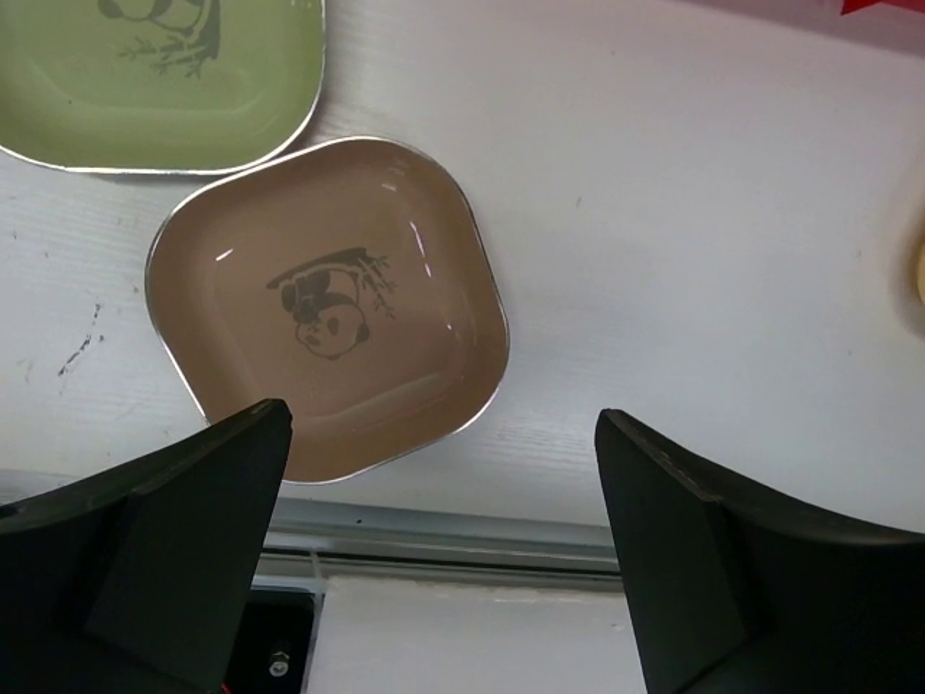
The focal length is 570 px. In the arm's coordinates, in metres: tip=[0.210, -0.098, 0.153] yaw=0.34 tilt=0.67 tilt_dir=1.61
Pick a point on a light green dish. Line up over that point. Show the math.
Light green dish: pixel (117, 86)
Spot straight below the gripper: (385, 316)
Error right in the image ≈ -0.110 m
Error up in the image ≈ 0.103 m
Image right, in the arm's axes = (cos(yaw), sin(yaw)) = (cos(0.34), sin(0.34)) = (0.943, 0.333)
Image up, in the arm's axes = (-sin(yaw), cos(yaw)) = (-0.333, 0.943)
Move = error right × image right + error up × image up = -0.110 × (0.943, 0.333) + 0.103 × (-0.333, 0.943) = (-0.138, 0.060) m
Goal = tip + move = (0.210, -0.098) + (-0.138, 0.060) = (0.072, -0.038) m
Distance to move = √((-0.138)² + 0.060²) = 0.150 m
Lined up already (within 0.02 m)? 0.150 ≥ 0.02, so no
